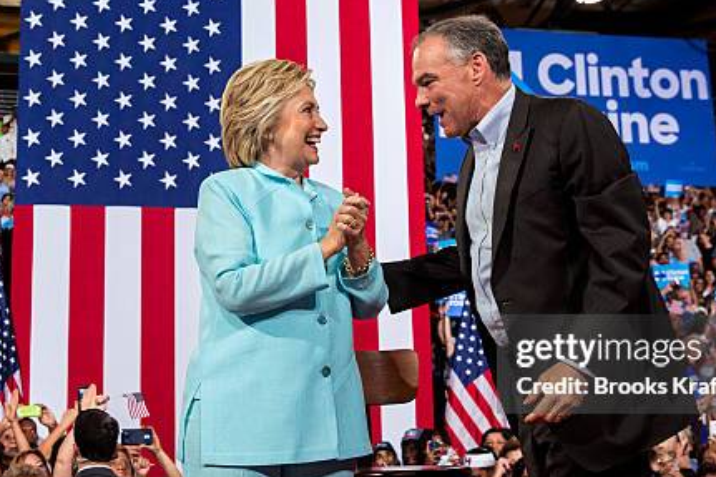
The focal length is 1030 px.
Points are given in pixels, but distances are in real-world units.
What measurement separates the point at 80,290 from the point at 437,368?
3.05 metres

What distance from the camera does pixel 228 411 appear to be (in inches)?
64.7

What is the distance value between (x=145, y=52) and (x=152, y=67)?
0.07m

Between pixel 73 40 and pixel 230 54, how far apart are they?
648mm

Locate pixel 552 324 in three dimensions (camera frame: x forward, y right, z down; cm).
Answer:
(171, 32, 14)

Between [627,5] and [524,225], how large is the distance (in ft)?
36.1

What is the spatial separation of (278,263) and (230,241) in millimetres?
101

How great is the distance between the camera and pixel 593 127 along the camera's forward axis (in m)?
1.80

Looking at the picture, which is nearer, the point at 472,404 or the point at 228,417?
the point at 228,417

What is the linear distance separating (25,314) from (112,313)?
33 centimetres

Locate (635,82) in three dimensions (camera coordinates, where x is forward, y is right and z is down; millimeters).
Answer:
(8807, 2384, -1343)

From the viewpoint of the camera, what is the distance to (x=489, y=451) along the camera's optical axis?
4968mm

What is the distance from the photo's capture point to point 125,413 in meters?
4.11

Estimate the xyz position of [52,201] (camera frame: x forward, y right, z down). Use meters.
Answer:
(4.24, -1.23, -0.15)

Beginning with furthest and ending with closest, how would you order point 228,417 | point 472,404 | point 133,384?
point 472,404, point 133,384, point 228,417

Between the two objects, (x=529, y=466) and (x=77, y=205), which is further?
(x=77, y=205)

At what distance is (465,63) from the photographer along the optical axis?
2012mm

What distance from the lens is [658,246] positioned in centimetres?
855

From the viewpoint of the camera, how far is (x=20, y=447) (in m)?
4.28

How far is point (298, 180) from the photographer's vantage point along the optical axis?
1879mm

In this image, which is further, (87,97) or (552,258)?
(87,97)

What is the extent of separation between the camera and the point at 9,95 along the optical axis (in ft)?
37.7

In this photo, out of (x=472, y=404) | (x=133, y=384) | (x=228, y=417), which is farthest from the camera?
(x=472, y=404)
